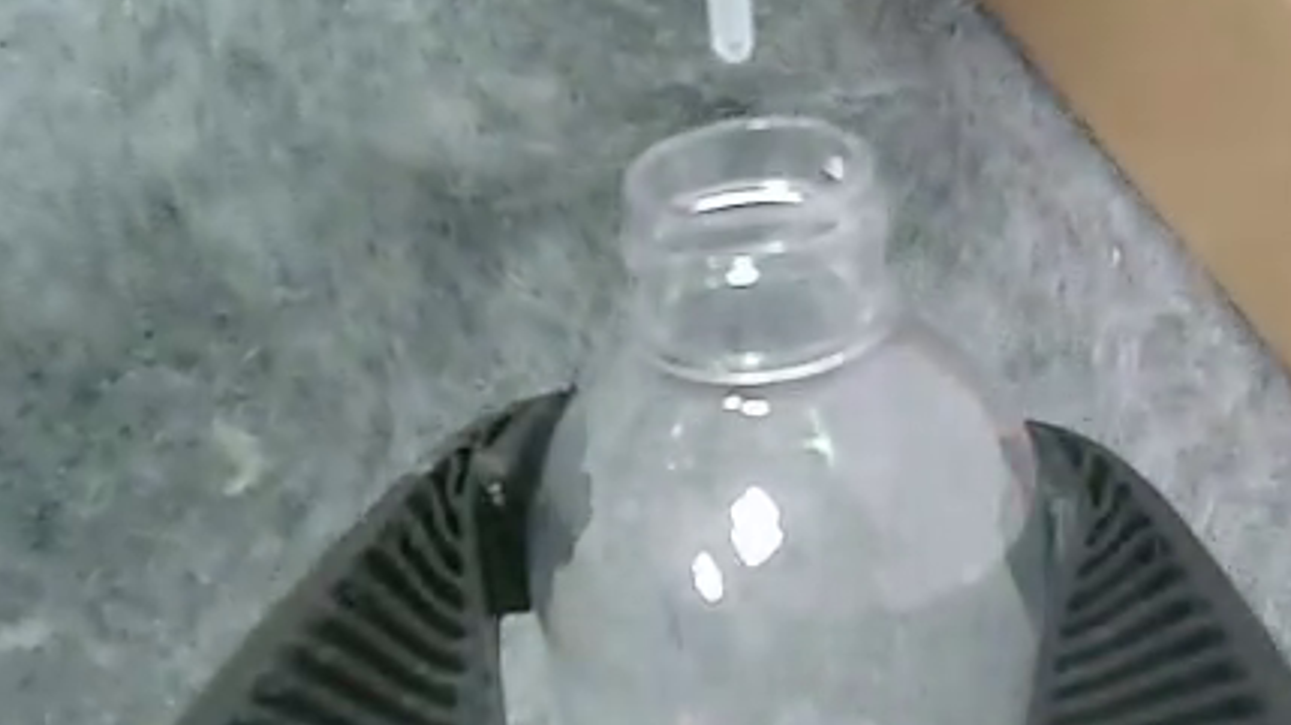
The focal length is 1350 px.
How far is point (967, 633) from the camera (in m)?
0.115
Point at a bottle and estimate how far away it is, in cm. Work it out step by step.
Position in the image: (789, 542)
Edge pixels: (531, 533), (1045, 533)
Size in the image = 1045 - 531 = 514 px
Physical size ~ 4.5 cm
Distance = focal length * physical size / size in the image = 1350 * 4.5 / 514 = 11.8 cm
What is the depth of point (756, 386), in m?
0.117
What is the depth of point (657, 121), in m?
0.204
